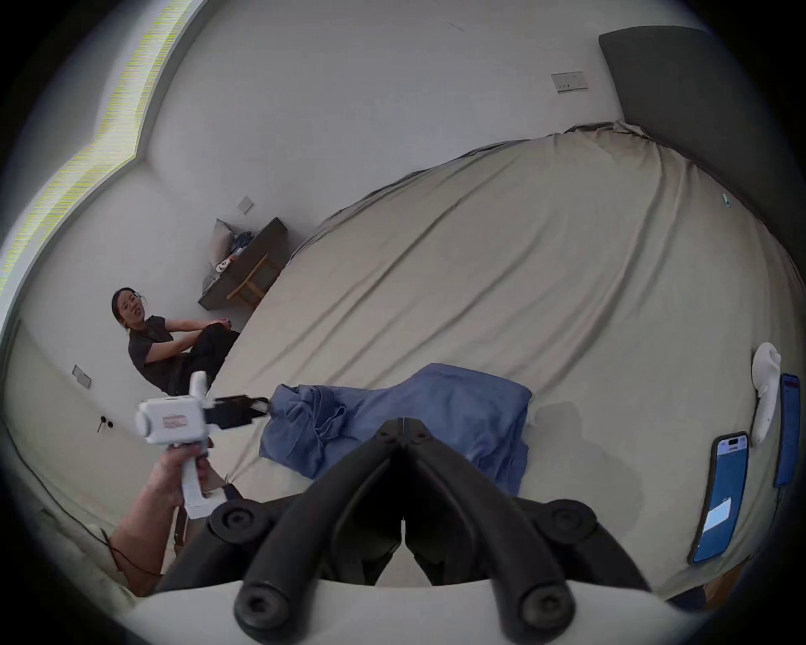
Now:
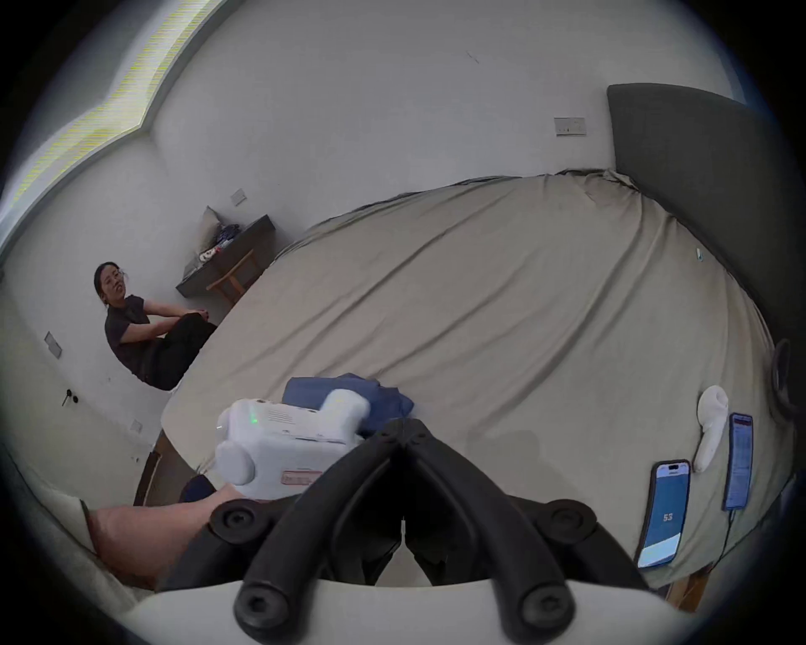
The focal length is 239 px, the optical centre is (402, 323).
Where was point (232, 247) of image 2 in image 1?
[246, 254]
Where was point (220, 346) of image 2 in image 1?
[243, 351]
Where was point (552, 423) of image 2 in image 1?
[601, 398]
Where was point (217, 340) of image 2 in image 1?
[240, 347]
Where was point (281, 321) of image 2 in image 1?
[299, 318]
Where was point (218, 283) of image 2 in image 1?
[237, 291]
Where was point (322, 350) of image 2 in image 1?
[340, 341]
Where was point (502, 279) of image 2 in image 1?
[525, 242]
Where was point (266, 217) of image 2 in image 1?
[276, 219]
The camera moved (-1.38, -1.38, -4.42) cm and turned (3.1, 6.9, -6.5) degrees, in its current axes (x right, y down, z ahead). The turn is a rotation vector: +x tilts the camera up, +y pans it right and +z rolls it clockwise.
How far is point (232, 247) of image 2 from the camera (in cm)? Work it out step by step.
In image 1: (246, 254)
Lens distortion: too large to triangulate
Depth ≈ 125.4 cm
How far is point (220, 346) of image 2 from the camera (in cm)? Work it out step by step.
In image 1: (243, 351)
Lens distortion: too large to triangulate
Depth ≈ 77.9 cm
